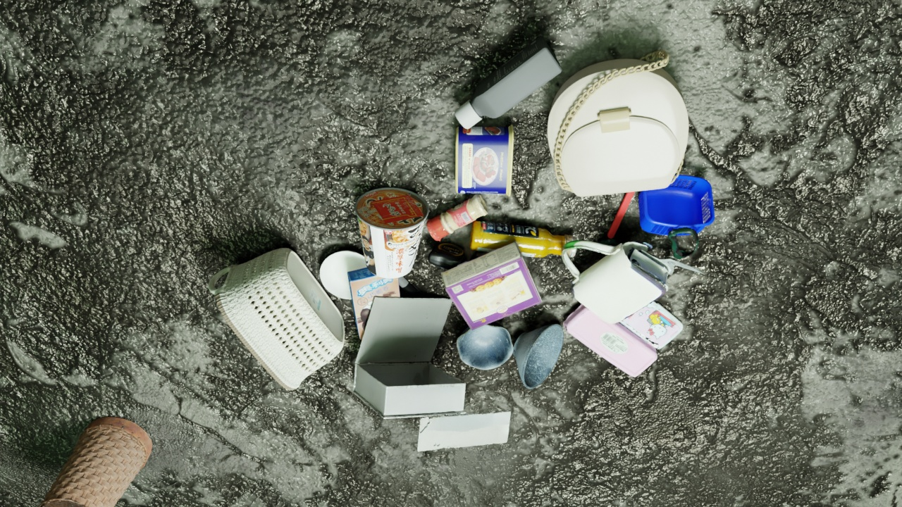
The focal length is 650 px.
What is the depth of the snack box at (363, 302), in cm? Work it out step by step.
Opposite edges: (360, 268), (360, 339)
Actual size ≈ 13.2 cm
Size in pixels = 339 - 268 = 71 px
Distance = focal length · actual size / size in pixels = 650 · 13.2 / 71 = 120.8 cm
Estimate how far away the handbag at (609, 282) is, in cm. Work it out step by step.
Opposite edges: (569, 271), (671, 271)
Actual size ≈ 17.7 cm
Size in pixels = 671 - 569 = 102 px
Distance = focal length · actual size / size in pixels = 650 · 17.7 / 102 = 112.8 cm
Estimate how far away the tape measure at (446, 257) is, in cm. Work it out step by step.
Opposite edges: (428, 256), (465, 256)
Actual size ≈ 6.7 cm
Size in pixels = 465 - 428 = 37 px
Distance = focal length · actual size / size in pixels = 650 · 6.7 / 37 = 117.7 cm
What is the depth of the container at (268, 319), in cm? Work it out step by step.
Opposite edges: (230, 265), (314, 372)
Actual size ≈ 24.6 cm
Size in pixels = √((314 - 230)² + (372 - 265)²) = 136 px
Distance = focal length · actual size / size in pixels = 650 · 24.6 / 136 = 117.6 cm
